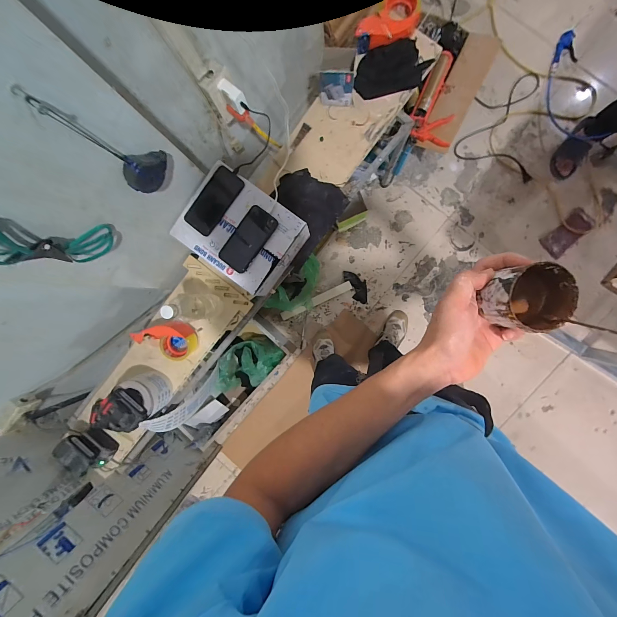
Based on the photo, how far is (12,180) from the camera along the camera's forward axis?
38.7cm

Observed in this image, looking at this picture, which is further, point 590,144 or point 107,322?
point 590,144

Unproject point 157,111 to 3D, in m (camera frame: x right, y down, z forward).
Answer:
(-0.329, -0.429, 0.615)

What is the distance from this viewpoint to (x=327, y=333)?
1363 mm

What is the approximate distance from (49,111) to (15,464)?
0.996 meters

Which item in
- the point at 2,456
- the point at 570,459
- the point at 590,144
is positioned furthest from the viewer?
the point at 570,459

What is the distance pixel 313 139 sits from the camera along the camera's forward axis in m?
0.815

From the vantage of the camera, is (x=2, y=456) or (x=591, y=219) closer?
(x=2, y=456)

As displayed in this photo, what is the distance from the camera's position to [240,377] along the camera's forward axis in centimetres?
135.6

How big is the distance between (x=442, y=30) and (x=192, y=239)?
1.177m

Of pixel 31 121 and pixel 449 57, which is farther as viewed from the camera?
pixel 449 57

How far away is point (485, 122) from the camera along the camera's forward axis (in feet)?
4.138

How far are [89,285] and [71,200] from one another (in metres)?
0.445

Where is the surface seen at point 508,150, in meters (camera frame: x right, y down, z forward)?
(0.882, -0.696, 1.245)

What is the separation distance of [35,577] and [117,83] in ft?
3.616

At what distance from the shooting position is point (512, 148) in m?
1.240

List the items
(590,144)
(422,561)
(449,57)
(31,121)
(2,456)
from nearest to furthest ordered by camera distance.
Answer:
(422,561), (31,121), (2,456), (449,57), (590,144)

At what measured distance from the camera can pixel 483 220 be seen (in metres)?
1.279

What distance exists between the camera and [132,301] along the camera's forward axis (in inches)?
40.32

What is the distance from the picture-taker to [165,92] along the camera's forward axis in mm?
596

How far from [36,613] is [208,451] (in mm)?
744

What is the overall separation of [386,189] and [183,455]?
151.2 cm

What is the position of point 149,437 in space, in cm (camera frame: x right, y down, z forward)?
(-58.7, 47.5, 104.2)
